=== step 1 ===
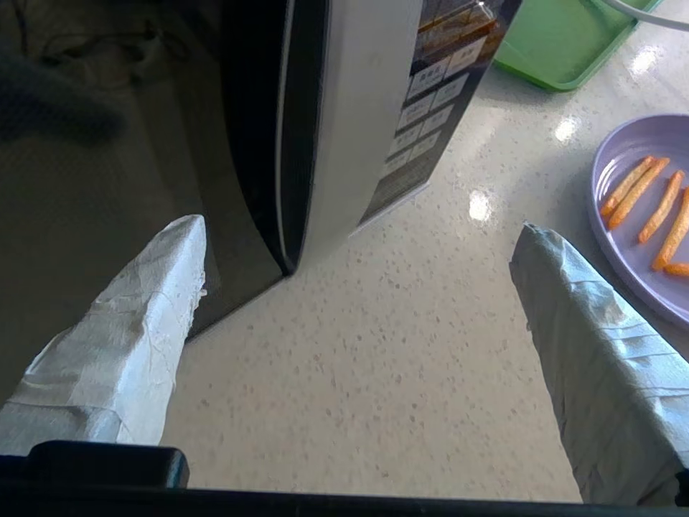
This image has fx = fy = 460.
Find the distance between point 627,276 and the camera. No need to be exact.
Approximately 0.32 m.
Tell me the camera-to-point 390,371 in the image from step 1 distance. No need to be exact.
0.26 m, roughly.
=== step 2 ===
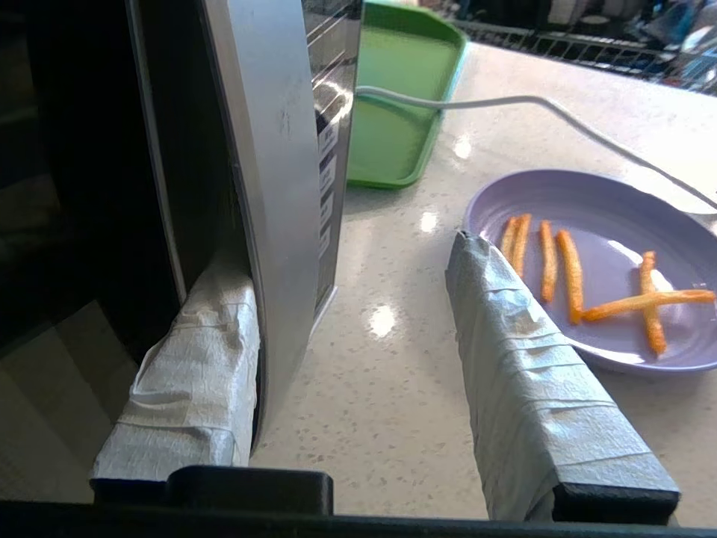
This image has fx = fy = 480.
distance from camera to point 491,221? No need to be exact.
Depth: 0.39 m.
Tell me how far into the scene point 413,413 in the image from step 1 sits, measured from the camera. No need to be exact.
0.25 m.
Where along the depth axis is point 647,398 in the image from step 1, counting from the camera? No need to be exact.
It's 0.08 m away.
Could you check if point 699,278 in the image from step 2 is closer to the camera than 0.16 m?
Nope.
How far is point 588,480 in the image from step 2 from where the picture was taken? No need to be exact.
Somewhere near 0.07 m.
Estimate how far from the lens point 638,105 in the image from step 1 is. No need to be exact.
About 0.42 m from the camera.
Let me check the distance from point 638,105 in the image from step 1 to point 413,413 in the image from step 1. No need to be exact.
Somewhere around 0.36 m.
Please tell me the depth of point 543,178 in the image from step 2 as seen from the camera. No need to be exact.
Around 0.42 m.
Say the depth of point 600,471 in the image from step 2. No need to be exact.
It's about 0.07 m away.
